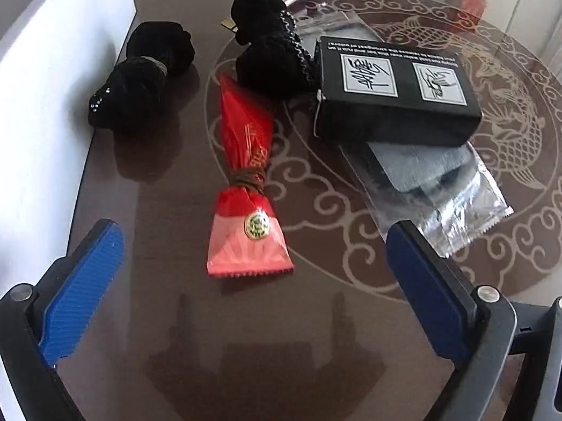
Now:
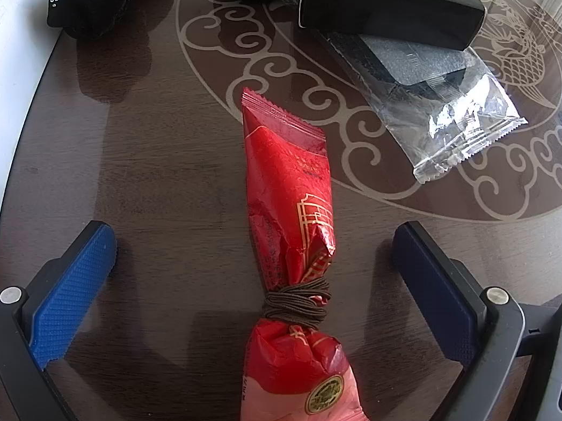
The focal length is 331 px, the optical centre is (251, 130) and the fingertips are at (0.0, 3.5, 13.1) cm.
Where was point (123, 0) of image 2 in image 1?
[155, 99]
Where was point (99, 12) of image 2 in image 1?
[135, 113]
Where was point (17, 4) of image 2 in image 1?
[60, 100]
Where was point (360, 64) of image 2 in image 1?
[364, 171]
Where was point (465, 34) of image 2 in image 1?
[465, 130]
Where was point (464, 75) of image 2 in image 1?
[458, 174]
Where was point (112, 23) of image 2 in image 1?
[147, 121]
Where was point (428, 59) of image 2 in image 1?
[426, 161]
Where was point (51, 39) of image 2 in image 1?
[90, 133]
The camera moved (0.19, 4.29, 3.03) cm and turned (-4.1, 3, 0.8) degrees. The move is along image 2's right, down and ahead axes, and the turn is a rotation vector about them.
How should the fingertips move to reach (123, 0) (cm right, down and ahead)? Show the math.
In image 1: (155, 99)
Lens distortion: too large to triangulate
Estimated depth ≈ 17.1 cm
Right of the camera ≈ -7.4 cm
Down from the camera ≈ -7.6 cm
Offset = (right, down, depth) - fingertips = (-7.4, -7.6, 17.1) - (0.0, 3.5, 13.1) = (-7.4, -11.1, 4.0) cm
Between the fingers? no
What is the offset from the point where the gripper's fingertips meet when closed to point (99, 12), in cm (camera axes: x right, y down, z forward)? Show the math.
In image 1: (135, 113)
Lens distortion: too large to triangulate
Estimated depth ≈ 16.0 cm
Right of the camera ≈ -8.4 cm
Down from the camera ≈ -6.5 cm
Offset = (right, down, depth) - fingertips = (-8.4, -6.5, 16.0) - (0.0, 3.5, 13.1) = (-8.4, -10.0, 2.9) cm
Between the fingers? no
